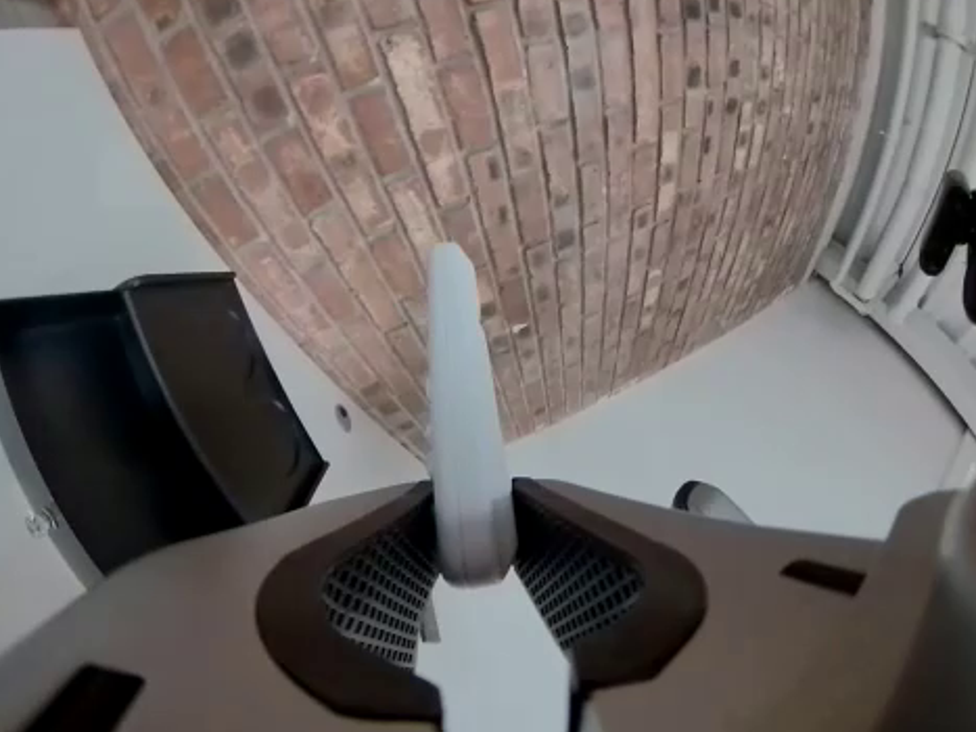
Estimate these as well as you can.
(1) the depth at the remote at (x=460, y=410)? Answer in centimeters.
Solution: 10.0 centimeters
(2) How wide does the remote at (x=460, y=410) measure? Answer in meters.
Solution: 0.023 meters
